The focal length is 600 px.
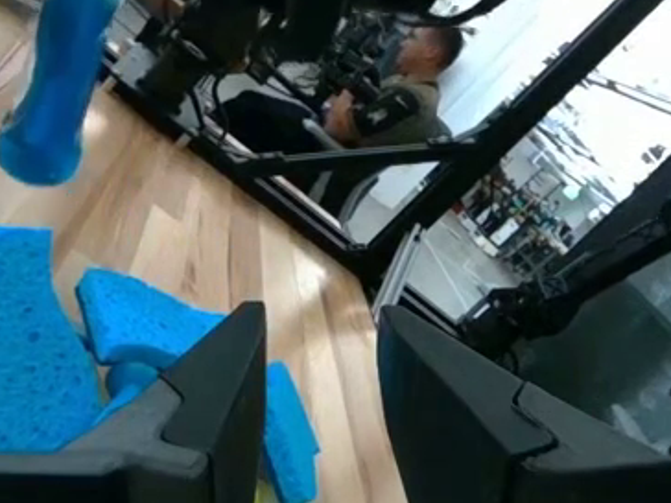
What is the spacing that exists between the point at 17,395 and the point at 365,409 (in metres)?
0.389

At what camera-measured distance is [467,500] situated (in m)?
0.073

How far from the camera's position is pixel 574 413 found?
0.233 ft

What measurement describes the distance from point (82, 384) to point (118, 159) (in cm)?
36.6

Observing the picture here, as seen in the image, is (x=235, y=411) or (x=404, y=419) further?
(x=404, y=419)

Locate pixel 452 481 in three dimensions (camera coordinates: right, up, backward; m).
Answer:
(0.014, -0.029, -0.077)

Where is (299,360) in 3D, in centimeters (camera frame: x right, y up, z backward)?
(-3.4, -9.8, -54.5)

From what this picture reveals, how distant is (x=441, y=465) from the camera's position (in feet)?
0.262

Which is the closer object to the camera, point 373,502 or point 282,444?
point 282,444

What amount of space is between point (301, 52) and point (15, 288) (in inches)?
6.72

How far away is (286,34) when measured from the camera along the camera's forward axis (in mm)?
277

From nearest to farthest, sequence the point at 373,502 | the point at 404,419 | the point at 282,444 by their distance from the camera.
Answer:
the point at 404,419 → the point at 282,444 → the point at 373,502

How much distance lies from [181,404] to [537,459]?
0.123 ft

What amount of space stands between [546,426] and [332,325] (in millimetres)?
618

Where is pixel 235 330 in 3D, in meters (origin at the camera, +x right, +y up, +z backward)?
(-0.016, -0.012, -0.092)

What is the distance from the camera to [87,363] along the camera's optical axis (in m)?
0.271

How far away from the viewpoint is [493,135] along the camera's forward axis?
2.593 ft

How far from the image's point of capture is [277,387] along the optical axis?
0.377 meters

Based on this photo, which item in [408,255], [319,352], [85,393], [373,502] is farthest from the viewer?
[408,255]

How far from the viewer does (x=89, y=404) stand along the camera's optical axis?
10.39 inches

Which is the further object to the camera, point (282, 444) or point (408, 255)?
point (408, 255)

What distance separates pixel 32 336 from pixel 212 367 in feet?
0.694

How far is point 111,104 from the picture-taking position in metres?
0.688
